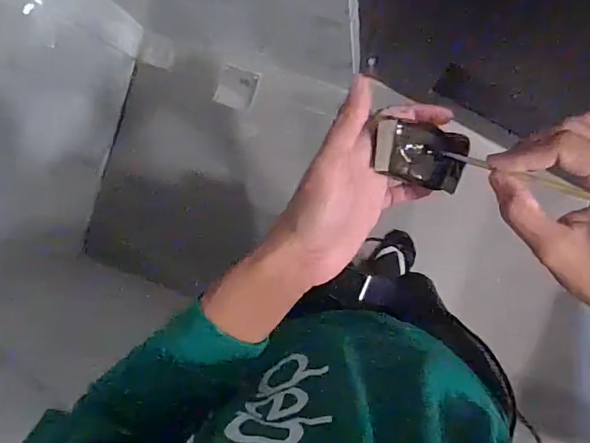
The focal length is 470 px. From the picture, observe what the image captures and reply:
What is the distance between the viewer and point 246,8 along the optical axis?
1.46 metres

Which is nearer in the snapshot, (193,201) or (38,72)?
(38,72)

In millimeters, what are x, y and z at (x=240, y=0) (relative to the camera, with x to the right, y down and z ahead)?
(-164, -673, 1455)

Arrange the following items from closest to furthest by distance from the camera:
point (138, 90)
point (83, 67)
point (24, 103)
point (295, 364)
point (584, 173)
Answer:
point (584, 173), point (295, 364), point (24, 103), point (83, 67), point (138, 90)

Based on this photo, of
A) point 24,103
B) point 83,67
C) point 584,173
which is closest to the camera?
point 584,173

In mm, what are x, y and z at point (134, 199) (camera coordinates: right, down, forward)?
(-544, -75, 1627)

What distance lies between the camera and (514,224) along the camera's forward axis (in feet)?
0.98

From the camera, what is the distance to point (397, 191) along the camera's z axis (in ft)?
1.32

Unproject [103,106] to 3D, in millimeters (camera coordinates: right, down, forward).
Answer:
(-595, -358, 1496)

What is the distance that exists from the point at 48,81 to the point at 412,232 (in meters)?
1.10

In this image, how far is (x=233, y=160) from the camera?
1640 mm

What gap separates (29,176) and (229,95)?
2.120 feet

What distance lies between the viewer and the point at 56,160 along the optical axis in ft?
4.57

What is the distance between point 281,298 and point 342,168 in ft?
0.37

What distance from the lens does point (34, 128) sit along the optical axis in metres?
1.29

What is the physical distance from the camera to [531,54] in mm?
1068

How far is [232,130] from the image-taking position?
5.350ft

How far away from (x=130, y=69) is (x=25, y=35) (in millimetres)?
409

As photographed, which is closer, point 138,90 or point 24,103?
point 24,103

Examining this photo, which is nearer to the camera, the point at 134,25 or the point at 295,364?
the point at 295,364

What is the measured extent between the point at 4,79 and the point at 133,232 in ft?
2.10

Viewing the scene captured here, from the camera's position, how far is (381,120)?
1.121ft

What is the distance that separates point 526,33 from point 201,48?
954mm
